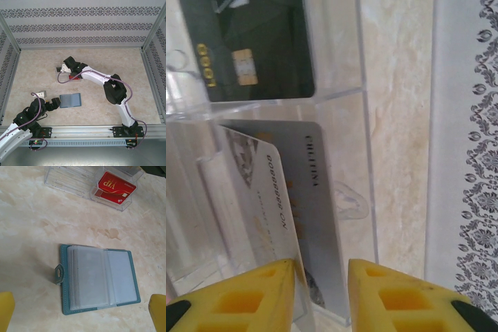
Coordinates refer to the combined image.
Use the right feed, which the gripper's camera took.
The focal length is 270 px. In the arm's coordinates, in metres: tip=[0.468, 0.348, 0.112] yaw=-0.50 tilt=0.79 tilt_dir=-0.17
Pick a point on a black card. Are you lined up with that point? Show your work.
Black card: at (258, 49)
Spot straight below the gripper: (276, 245)
Error right in the picture: about -0.012 m
Error up in the picture: about 0.072 m
Picture right, in the arm's axes = (cos(yaw), sin(yaw)) = (cos(-0.50), sin(-0.50)) = (0.878, -0.479)
Picture up, in the arm's axes = (-sin(yaw), cos(yaw)) = (0.479, 0.878)
Move = error right * picture right + error up * picture up = -0.012 * (0.878, -0.479) + 0.072 * (0.479, 0.878) = (0.024, 0.069) m
Target = tip + move = (0.468, 0.348) + (0.024, 0.069) = (0.492, 0.417) m
Distance to move = sqrt(0.024^2 + 0.069^2) = 0.073 m
Lined up (within 0.02 m)? 0.073 >= 0.02, so no
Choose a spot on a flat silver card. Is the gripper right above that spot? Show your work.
Flat silver card: at (319, 208)
Spot straight below the gripper: (276, 245)
Error right in the picture: about 0.005 m
Error up in the picture: about 0.020 m
Picture right, in the arm's axes = (cos(yaw), sin(yaw)) = (cos(-0.50), sin(-0.50)) = (0.878, -0.479)
Picture up, in the arm's axes = (-sin(yaw), cos(yaw)) = (0.479, 0.878)
Move = error right * picture right + error up * picture up = 0.005 * (0.878, -0.479) + 0.020 * (0.479, 0.878) = (0.014, 0.015) m
Target = tip + move = (0.468, 0.348) + (0.014, 0.015) = (0.482, 0.363) m
Distance to move = sqrt(0.014^2 + 0.015^2) = 0.021 m
Lined up (within 0.02 m)? 0.021 >= 0.02, so no
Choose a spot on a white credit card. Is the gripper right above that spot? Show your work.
White credit card: at (261, 200)
Spot straight below the gripper: (276, 245)
Error right in the picture: about -0.005 m
Error up in the picture: about 0.019 m
Picture right, in the arm's axes = (cos(yaw), sin(yaw)) = (cos(-0.50), sin(-0.50)) = (0.878, -0.479)
Picture up, in the arm's axes = (-sin(yaw), cos(yaw)) = (0.479, 0.878)
Move = error right * picture right + error up * picture up = -0.005 * (0.878, -0.479) + 0.019 * (0.479, 0.878) = (0.005, 0.019) m
Target = tip + move = (0.468, 0.348) + (0.005, 0.019) = (0.473, 0.367) m
Distance to move = sqrt(0.005^2 + 0.019^2) = 0.01965 m
Lined up (within 0.02 m)? 0.01965 < 0.02, so yes
